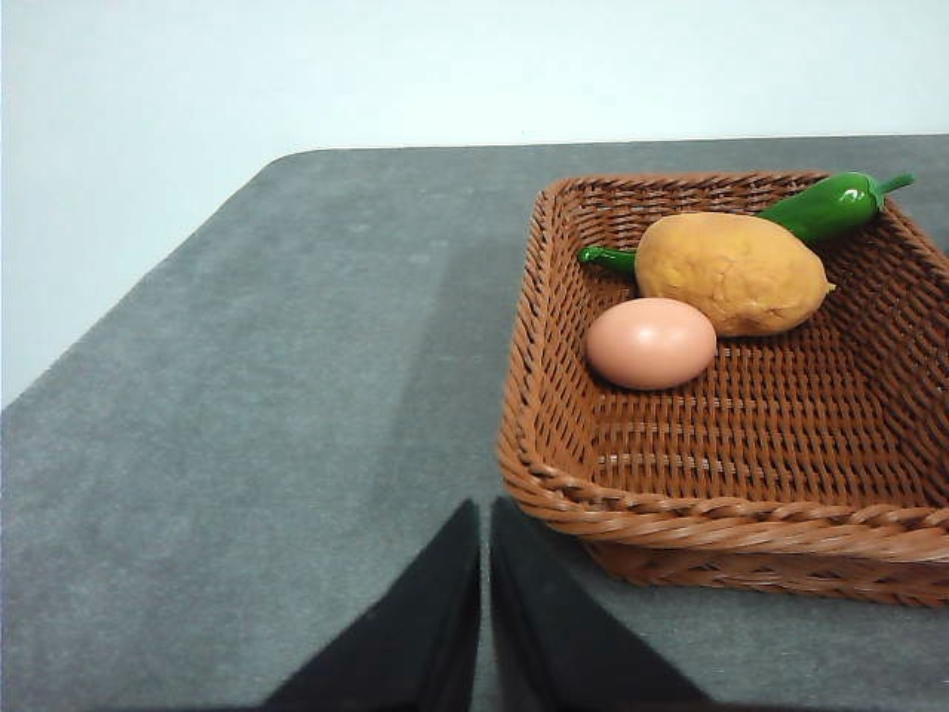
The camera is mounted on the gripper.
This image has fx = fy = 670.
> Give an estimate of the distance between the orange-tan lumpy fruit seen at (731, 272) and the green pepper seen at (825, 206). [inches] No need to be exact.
3 in
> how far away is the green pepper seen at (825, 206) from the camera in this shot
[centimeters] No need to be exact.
36 cm
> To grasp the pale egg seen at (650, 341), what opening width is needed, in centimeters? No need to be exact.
6 cm
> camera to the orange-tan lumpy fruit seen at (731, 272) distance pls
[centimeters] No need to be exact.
32 cm
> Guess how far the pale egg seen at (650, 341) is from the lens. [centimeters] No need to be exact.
30 cm
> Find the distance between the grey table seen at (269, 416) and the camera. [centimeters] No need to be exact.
34 cm
